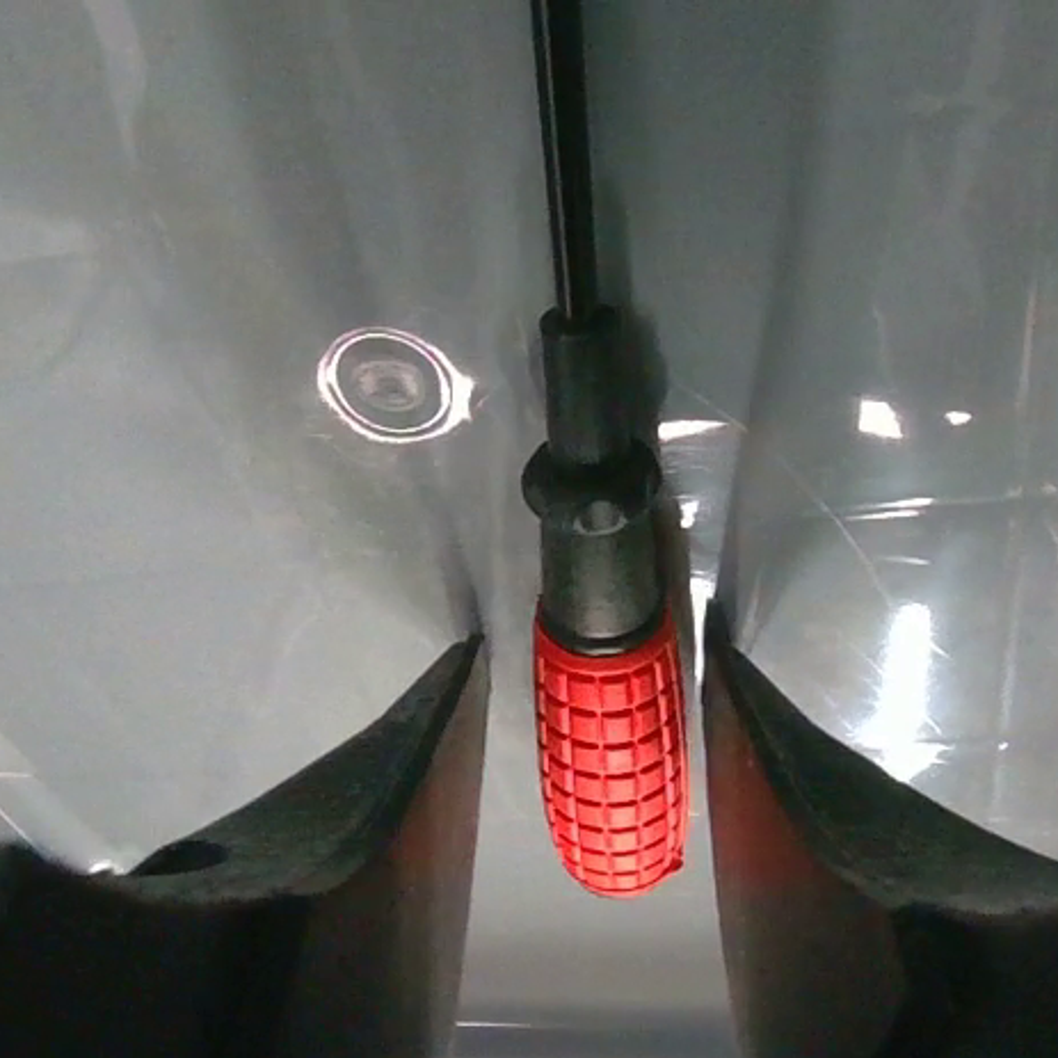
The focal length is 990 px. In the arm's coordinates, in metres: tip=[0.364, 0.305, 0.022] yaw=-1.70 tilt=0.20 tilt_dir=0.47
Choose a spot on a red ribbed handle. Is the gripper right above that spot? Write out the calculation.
Red ribbed handle: pixel (608, 695)
Where the gripper would land: (596, 660)
Gap right in the picture ≈ 0.004 m
Gap up in the picture ≈ 0.011 m (as if seen from straight overhead; perspective puts the point's pixel below the landing spot)
Picture right, in the arm's axes = (cos(yaw), sin(yaw)) = (cos(-1.70), sin(-1.70)) = (-0.129, -0.992)
Picture up, in the arm's axes = (-sin(yaw), cos(yaw)) = (0.992, -0.129)
Move = gap right × picture right + gap up × picture up = 0.004 × (-0.129, -0.992) + 0.011 × (0.992, -0.129) = (0.010, -0.005) m
Goal = tip + move = (0.364, 0.305) + (0.010, -0.005) = (0.374, 0.300) m
Length of the move = √(0.010² + (-0.005)²) = 0.011 m
Lined up (within 0.02 m)? 0.011 < 0.02, so yes
